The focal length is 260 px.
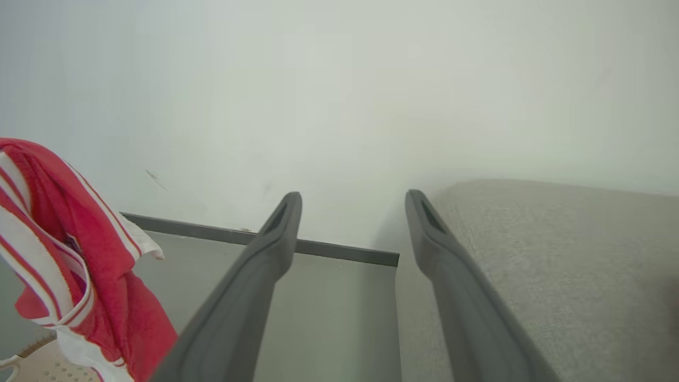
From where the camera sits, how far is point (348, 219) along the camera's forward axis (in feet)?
1.85

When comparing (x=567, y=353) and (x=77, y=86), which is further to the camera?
(x=77, y=86)

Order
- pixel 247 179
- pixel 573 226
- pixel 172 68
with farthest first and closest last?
pixel 247 179, pixel 172 68, pixel 573 226

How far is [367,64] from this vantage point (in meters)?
0.38

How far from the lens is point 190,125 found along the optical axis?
46.5 centimetres

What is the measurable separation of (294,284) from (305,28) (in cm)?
49.5

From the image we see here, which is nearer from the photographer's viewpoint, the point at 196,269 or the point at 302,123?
the point at 302,123

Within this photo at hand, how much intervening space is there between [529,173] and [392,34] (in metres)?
0.33

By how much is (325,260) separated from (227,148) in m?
0.34

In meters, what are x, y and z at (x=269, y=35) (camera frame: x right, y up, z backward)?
(-0.103, 0.220, -0.367)

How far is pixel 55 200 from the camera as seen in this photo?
0.637 ft

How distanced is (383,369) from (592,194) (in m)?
0.43

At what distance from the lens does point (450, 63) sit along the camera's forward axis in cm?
36.6

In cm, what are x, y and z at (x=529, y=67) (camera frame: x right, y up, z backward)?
(26.2, 17.0, -35.7)

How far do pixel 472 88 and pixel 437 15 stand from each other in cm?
11.4

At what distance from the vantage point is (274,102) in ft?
1.40

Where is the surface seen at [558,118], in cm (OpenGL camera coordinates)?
(33.4, 11.0, -39.2)

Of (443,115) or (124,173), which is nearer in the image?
(443,115)

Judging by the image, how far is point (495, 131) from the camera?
41.6 centimetres

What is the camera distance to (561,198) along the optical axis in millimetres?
316

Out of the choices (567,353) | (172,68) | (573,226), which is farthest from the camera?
(172,68)

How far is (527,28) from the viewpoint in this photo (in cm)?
33.0

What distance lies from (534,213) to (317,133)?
1.078 feet
